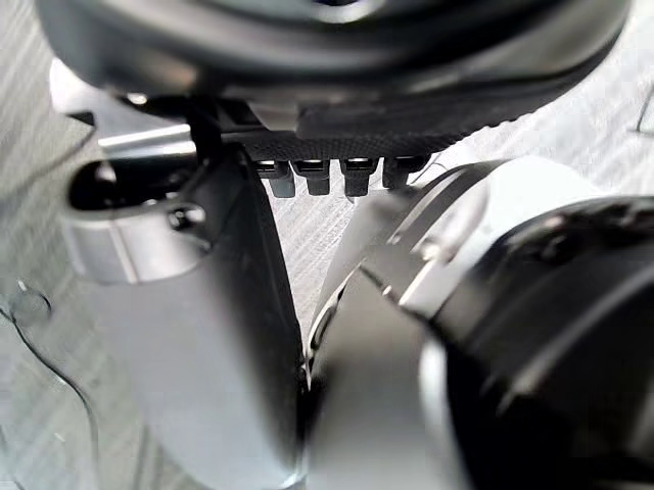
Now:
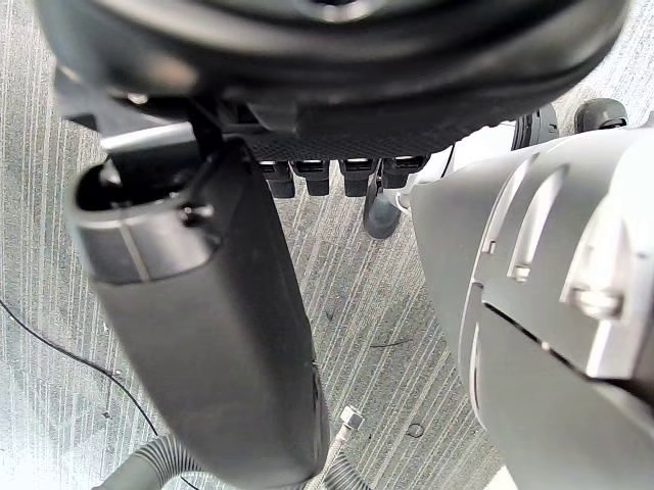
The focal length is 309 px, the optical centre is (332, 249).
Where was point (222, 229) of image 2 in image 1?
on the gripper
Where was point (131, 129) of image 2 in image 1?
moved
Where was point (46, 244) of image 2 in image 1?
out of view
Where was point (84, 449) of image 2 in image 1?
out of view
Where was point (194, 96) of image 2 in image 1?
on the gripper
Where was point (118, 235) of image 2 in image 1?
moved
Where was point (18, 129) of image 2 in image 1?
out of view
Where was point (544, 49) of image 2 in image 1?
on the gripper
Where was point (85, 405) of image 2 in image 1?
out of view
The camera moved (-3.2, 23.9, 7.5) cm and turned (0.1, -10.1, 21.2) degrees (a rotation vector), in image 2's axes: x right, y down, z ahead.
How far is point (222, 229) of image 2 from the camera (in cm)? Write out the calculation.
In image 1: it moves with the camera, so can't triangulate
Estimated depth ≈ 4.9 cm
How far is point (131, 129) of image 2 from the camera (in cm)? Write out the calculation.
In image 1: it moved, so can't triangulate
Estimated depth ≈ 4.8 cm
